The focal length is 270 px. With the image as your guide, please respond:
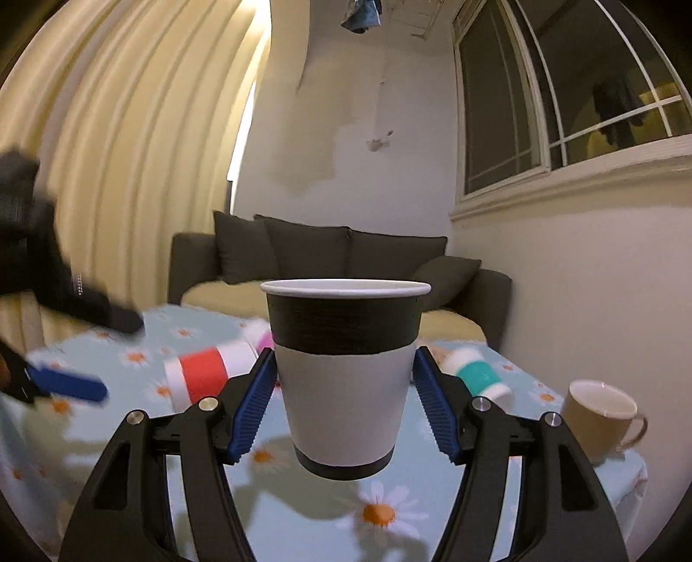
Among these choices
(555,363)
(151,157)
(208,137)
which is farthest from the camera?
(208,137)

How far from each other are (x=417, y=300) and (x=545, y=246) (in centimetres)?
90.1

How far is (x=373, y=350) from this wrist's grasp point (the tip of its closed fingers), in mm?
44

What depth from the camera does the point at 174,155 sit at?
3.118ft

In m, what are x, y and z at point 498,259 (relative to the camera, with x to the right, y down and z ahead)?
(0.668, -0.118, 0.999)

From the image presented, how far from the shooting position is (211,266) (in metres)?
1.014

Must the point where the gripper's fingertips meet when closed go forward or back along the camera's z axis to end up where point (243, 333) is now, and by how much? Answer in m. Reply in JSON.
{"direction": "forward", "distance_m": 0.179}

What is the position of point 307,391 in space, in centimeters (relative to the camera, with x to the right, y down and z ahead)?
(-1.3, 3.9, 9.4)

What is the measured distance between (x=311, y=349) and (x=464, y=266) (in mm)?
1053

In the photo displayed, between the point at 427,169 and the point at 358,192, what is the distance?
46.7 cm

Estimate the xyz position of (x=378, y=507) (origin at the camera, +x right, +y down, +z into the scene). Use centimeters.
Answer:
(2.6, 15.7, 14.0)

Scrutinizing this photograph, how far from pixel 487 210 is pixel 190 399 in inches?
52.15

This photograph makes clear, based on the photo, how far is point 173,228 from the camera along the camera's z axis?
1088mm

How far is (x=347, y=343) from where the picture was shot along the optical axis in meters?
0.087

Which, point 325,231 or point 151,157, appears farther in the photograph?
point 325,231

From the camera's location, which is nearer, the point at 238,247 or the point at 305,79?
the point at 238,247

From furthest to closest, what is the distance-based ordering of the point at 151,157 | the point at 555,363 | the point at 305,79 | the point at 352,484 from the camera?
the point at 305,79 > the point at 151,157 > the point at 555,363 > the point at 352,484

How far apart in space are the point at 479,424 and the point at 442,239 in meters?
1.412

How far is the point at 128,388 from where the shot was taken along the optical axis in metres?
0.208

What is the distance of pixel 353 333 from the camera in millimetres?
86

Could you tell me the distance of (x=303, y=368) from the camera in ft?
0.304

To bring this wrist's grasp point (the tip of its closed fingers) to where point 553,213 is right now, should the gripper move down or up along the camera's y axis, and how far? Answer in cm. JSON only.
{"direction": "up", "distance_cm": 28.1}

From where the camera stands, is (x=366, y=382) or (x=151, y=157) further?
(x=151, y=157)

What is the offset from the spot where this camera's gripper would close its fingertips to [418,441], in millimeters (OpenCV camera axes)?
(73, 116, 94)

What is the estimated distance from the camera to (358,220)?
1539 millimetres

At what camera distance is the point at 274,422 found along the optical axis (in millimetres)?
233

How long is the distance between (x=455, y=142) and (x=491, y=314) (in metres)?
1.202
